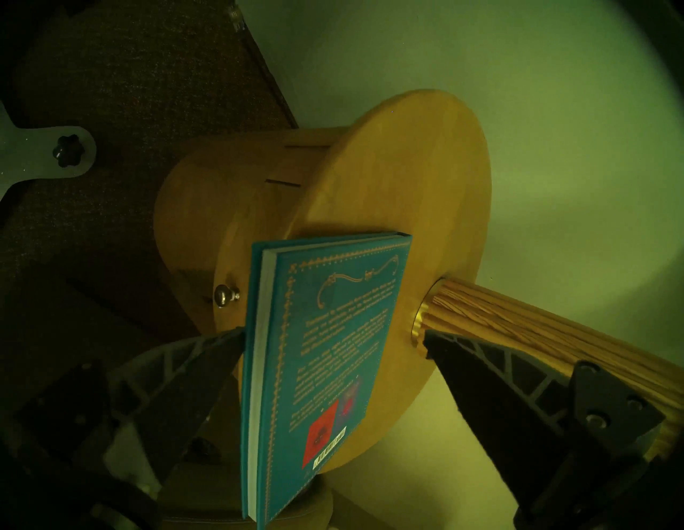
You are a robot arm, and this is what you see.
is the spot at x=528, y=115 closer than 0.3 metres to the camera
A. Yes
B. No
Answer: B. No
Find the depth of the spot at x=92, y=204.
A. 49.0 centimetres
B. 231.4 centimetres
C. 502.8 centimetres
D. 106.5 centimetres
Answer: A. 49.0 centimetres
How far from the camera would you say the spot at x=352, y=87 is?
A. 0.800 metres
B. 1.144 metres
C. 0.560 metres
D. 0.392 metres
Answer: C. 0.560 metres
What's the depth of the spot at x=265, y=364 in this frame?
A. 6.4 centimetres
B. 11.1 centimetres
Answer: B. 11.1 centimetres
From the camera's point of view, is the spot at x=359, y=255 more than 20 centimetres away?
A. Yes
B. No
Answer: B. No
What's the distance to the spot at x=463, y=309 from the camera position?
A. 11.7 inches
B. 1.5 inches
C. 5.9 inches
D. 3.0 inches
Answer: A. 11.7 inches
